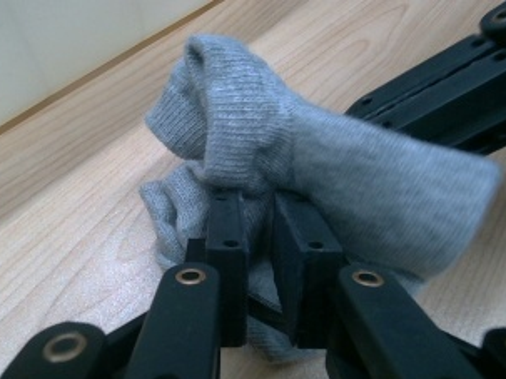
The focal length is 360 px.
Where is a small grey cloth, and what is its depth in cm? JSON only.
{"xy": [399, 191], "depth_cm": 7.1}
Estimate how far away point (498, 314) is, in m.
0.109
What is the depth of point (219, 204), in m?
0.089
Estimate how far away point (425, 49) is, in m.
0.190
